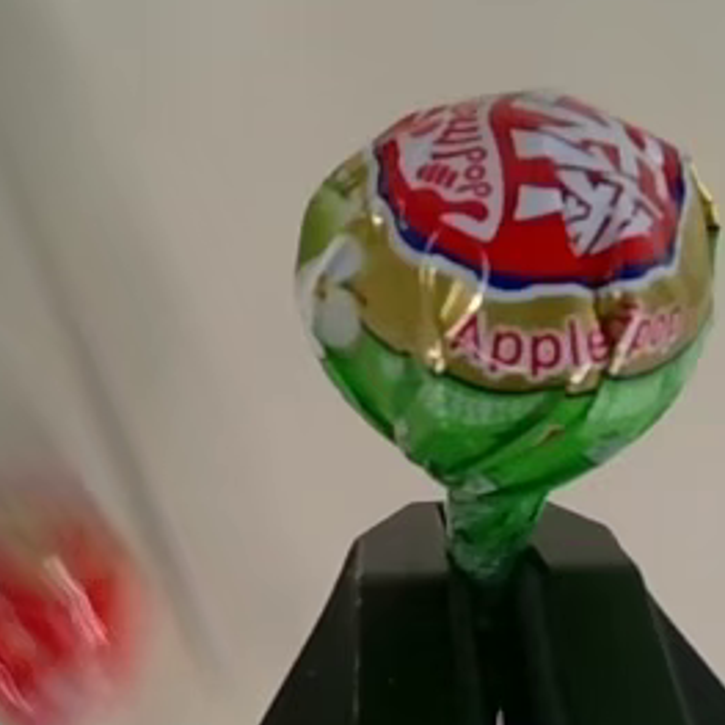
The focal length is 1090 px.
Q: I'm about to grab the green lollipop located at (511, 282). How wide is it? Tell me briefly.
A: About 2.8 centimetres, judging by the image.
Q: Work out how far the green lollipop located at (511, 282) is from the camera's viewpoint. Tell me briefly.
A: 6.8 centimetres or so.
